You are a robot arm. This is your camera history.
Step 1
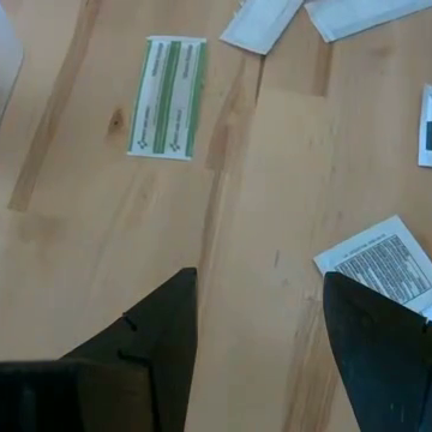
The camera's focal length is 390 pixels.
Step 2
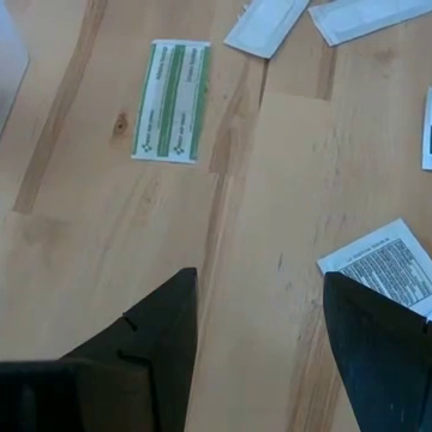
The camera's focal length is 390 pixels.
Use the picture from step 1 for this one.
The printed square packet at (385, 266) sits 0.21 meters from the camera.
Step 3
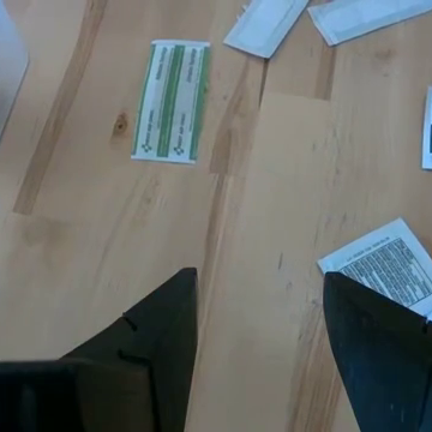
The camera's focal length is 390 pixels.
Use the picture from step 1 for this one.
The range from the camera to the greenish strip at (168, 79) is 0.25 meters.
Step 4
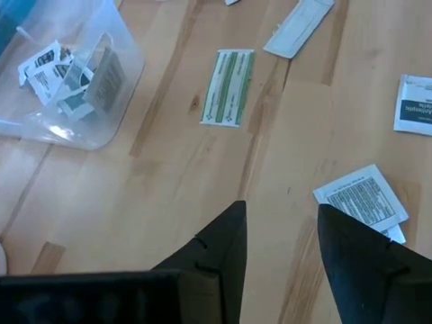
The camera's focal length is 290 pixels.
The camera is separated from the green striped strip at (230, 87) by 0.29 meters.
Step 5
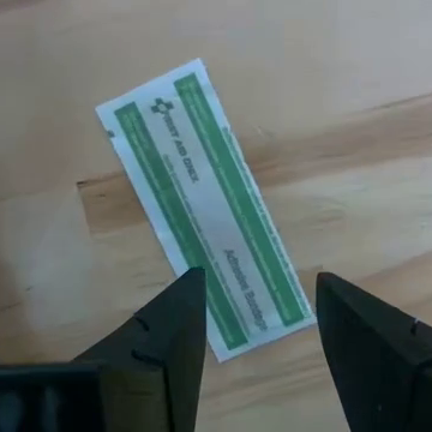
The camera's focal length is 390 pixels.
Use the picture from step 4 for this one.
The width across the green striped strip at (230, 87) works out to 0.04 meters.
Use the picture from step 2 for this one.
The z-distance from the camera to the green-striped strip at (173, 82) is 0.25 meters.
